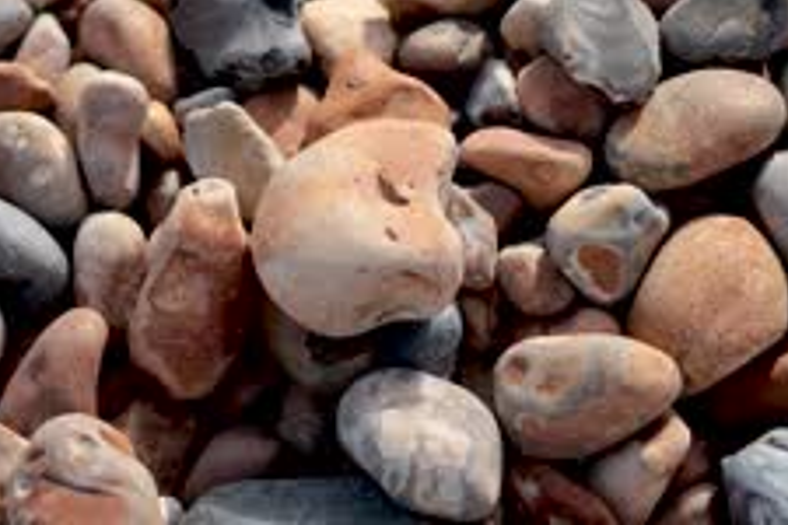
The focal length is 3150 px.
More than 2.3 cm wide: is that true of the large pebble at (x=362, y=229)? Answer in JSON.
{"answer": true}
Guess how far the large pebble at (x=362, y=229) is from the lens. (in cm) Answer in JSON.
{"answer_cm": 66.8}
